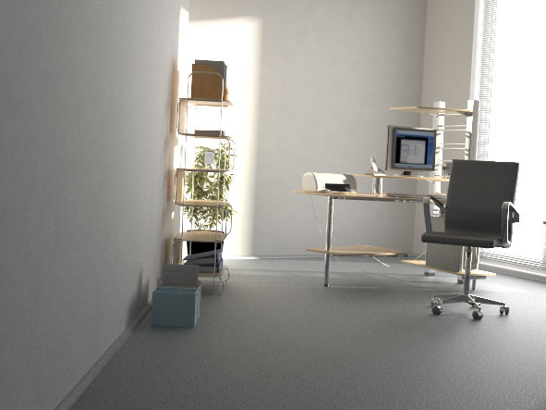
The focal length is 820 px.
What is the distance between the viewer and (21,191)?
8.41 feet

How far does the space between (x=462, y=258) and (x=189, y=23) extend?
3282mm

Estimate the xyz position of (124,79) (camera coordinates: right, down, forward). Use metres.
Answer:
(-0.73, -0.62, 4.12)

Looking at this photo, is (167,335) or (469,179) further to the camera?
(469,179)

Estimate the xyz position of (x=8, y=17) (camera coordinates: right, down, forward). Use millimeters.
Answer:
(-741, -528, 2368)

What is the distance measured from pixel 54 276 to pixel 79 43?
895mm

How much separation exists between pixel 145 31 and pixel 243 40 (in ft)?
10.7

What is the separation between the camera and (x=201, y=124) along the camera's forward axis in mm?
7729

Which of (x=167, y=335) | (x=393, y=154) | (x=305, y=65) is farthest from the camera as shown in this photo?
(x=305, y=65)

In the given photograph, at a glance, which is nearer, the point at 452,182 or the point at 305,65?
the point at 452,182

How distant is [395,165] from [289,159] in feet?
5.30

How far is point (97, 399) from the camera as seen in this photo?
130 inches

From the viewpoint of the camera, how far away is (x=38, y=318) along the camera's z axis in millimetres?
2809

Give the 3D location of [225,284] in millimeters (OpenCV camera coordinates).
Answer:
(-359, 611, 6348)

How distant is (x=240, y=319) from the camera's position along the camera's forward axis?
500cm

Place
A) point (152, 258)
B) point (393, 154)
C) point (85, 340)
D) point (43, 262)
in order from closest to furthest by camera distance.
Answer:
1. point (43, 262)
2. point (85, 340)
3. point (152, 258)
4. point (393, 154)

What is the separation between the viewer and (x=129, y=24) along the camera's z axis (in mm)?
4198

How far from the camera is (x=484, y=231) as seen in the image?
18.6 feet

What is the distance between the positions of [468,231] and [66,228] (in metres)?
3.39

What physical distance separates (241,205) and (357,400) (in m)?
4.68

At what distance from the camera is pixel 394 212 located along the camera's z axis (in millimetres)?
8784

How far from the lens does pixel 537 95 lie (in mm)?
7367

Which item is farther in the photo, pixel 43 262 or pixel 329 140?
pixel 329 140
